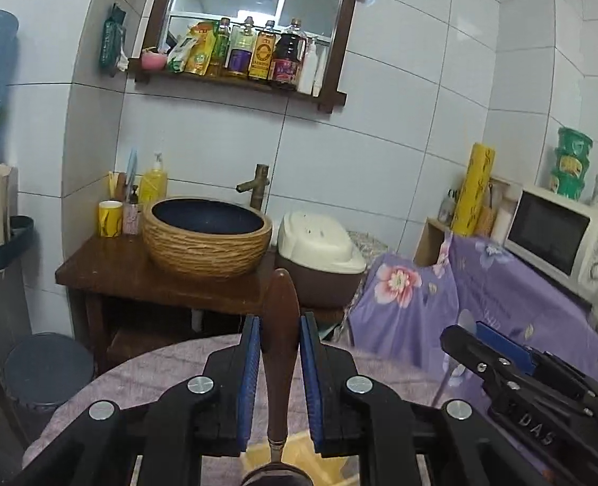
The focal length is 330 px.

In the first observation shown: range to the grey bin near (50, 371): 64.0 centimeters.
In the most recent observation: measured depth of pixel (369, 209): 128.6 centimeters.
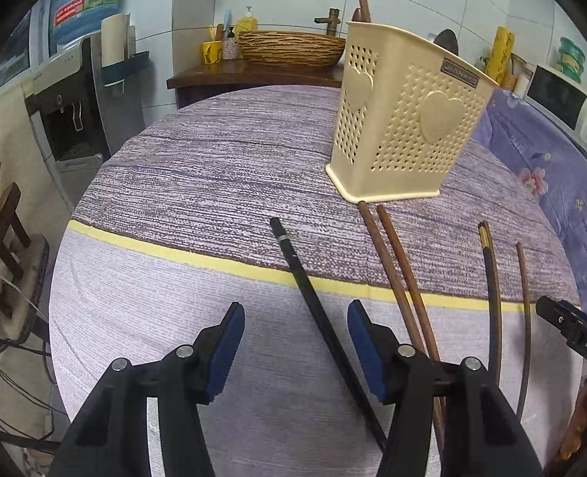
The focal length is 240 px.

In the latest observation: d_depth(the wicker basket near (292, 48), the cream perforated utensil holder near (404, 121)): 39.4 centimeters.
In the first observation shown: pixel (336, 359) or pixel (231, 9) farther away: Pixel (231, 9).
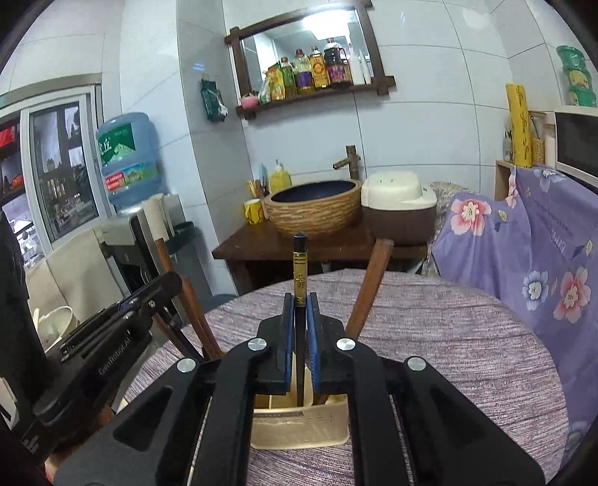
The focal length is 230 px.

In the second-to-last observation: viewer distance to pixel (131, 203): 18.7 centimeters.
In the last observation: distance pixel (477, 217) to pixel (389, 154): 55.1 centimeters.
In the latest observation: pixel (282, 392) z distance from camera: 6.6 centimeters.
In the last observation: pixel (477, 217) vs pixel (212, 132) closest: Pixel (477, 217).
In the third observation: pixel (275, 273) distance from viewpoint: 107.5 centimeters.
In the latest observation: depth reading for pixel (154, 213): 69.9 centimeters.
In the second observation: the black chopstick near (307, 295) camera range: 14.6 centimeters.
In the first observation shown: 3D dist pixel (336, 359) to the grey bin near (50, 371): 93.0 centimeters.
